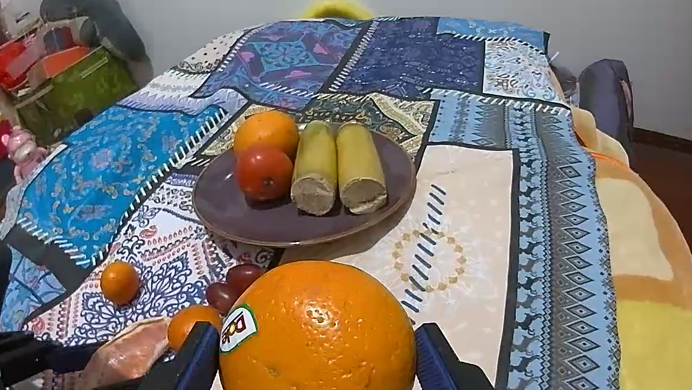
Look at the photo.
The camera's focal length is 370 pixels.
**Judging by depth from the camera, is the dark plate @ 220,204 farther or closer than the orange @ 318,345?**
Farther

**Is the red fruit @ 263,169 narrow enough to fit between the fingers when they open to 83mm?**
Yes

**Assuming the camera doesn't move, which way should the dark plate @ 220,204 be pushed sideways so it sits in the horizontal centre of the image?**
Right

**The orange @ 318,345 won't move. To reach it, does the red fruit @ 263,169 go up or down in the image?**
Down

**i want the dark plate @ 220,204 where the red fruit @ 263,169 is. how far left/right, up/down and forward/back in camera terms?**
40mm to the right; 25mm up; 22mm back

